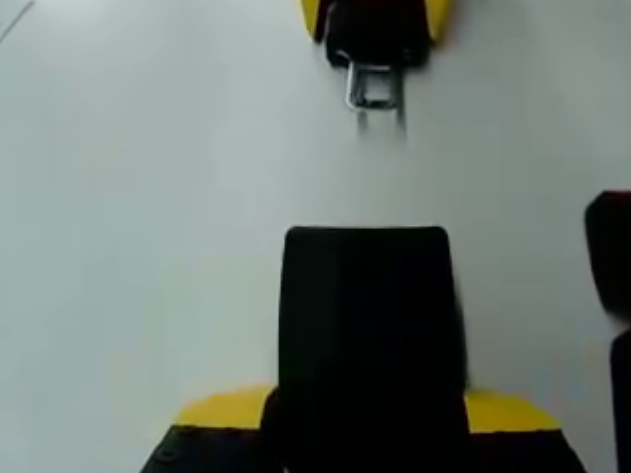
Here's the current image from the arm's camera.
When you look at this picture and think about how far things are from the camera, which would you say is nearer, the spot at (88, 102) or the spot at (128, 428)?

the spot at (128, 428)

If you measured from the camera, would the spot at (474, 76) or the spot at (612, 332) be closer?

the spot at (612, 332)

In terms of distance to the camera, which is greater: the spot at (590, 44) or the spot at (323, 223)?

the spot at (590, 44)

